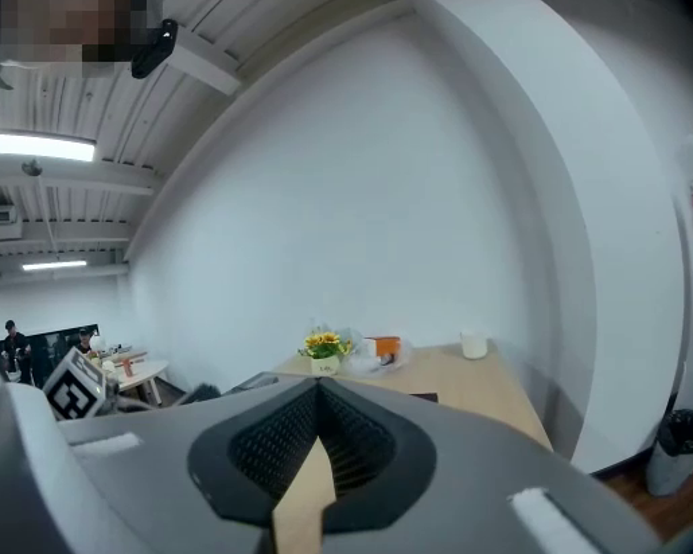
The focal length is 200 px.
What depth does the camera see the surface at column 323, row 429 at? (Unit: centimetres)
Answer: About 9 cm.
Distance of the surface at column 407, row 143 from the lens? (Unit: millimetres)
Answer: The surface at column 407, row 143 sits about 700 mm away.
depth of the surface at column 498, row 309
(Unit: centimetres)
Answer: 67 cm or so.
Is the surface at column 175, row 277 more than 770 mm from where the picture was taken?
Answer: yes
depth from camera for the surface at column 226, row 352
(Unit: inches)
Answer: Estimated at 45 in.
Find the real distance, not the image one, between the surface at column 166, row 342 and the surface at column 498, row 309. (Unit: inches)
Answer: They're about 96 in apart.
